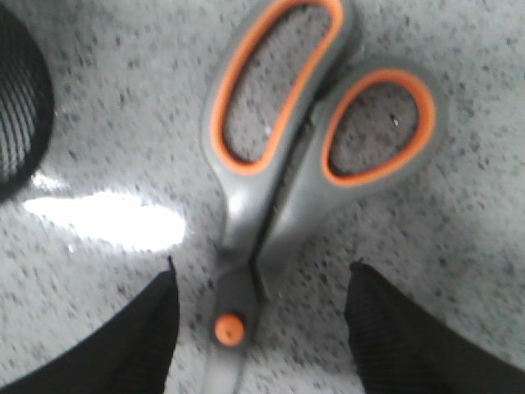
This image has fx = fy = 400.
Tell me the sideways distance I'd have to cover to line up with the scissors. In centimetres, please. 0.1 centimetres left
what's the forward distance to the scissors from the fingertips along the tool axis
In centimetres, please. 2.6 centimetres
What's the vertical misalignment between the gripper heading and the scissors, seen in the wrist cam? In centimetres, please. 0.6 centimetres up
